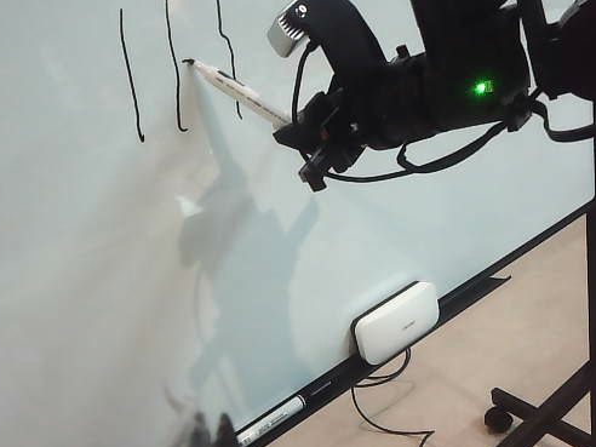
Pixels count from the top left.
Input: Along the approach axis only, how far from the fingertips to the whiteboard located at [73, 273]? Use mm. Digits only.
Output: 329
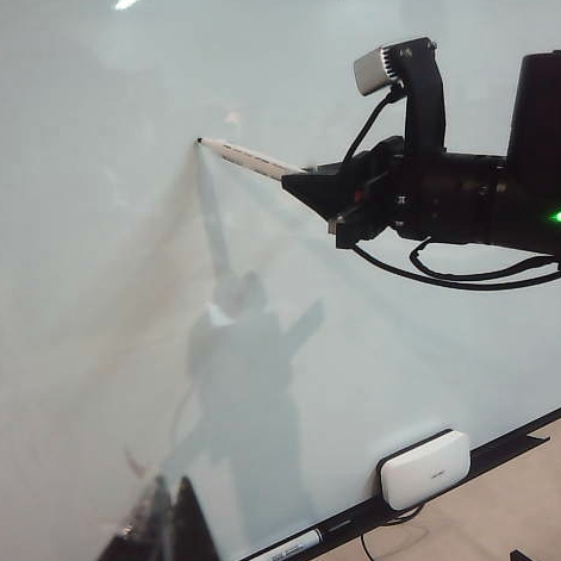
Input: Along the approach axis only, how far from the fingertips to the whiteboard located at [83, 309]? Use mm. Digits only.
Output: 337
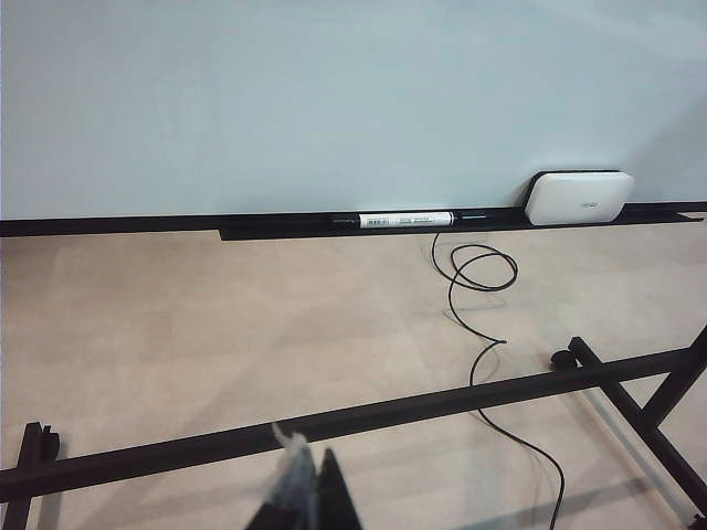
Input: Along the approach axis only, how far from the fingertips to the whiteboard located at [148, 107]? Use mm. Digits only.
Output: 348
